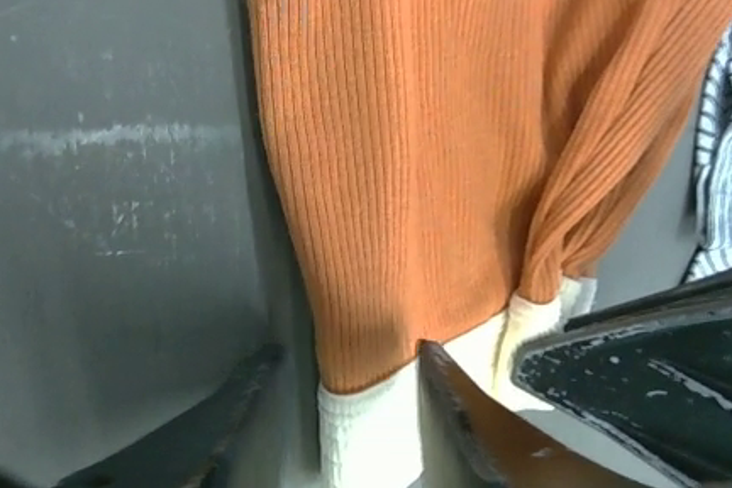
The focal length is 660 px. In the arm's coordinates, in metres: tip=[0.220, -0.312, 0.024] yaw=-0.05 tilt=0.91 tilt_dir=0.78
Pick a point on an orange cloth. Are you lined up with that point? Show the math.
Orange cloth: at (483, 38)
Spot straight below the gripper: (348, 357)
Offset right in the image ≈ 0.043 m
Offset up in the image ≈ 0.071 m
Image right, in the arm's axes = (cos(yaw), sin(yaw)) = (cos(-0.05), sin(-0.05)) = (0.999, -0.050)
Image up, in the arm's axes = (-sin(yaw), cos(yaw)) = (0.050, 0.999)
Move = offset right × image right + offset up × image up = 0.043 × (0.999, -0.050) + 0.071 × (0.050, 0.999) = (0.047, 0.069) m
New position = tip + move = (0.220, -0.312) + (0.047, 0.069) = (0.267, -0.243) m
Length of the move = √(0.047² + 0.069²) = 0.083 m
Lined up (within 0.02 m)? 0.083 ≥ 0.02, so no
